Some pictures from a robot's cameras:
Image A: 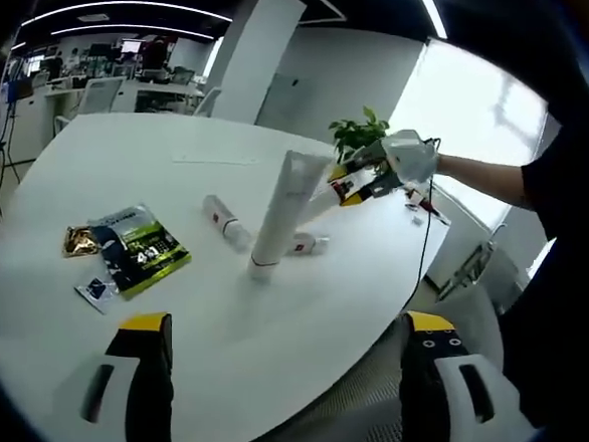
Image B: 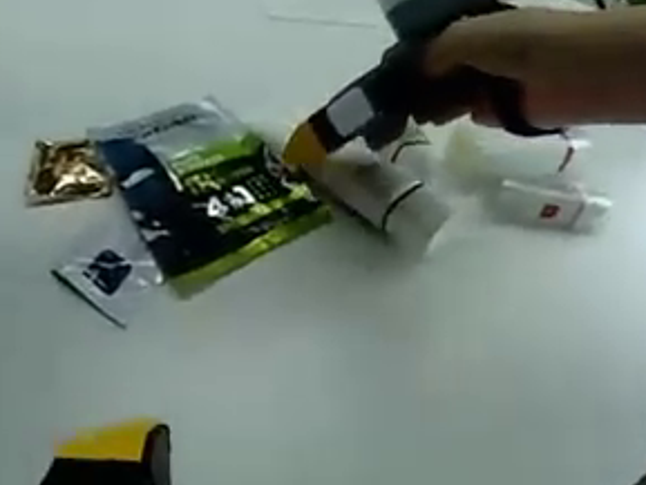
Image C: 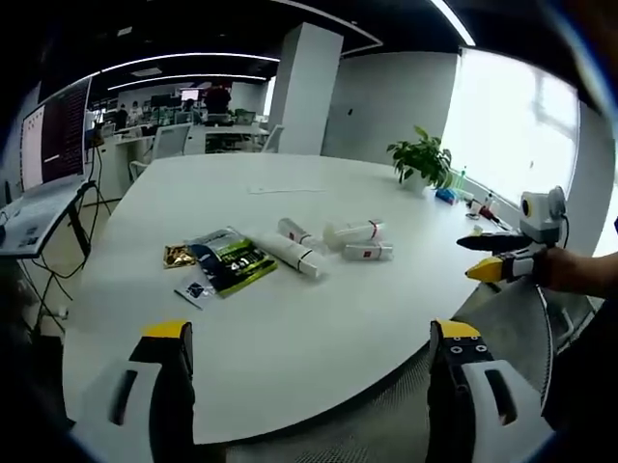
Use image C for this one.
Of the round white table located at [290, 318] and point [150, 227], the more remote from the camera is point [150, 227].
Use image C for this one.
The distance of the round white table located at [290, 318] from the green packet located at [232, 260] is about 14.8 cm.
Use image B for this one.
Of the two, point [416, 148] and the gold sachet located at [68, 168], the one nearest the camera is the gold sachet located at [68, 168].
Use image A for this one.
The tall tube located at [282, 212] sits 23.9 cm from the camera.
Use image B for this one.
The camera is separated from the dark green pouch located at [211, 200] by 30.2 cm.
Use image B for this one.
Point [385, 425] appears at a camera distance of 22.4 cm.
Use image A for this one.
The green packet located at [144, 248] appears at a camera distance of 24.5 cm.
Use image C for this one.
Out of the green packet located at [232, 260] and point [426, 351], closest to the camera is point [426, 351].
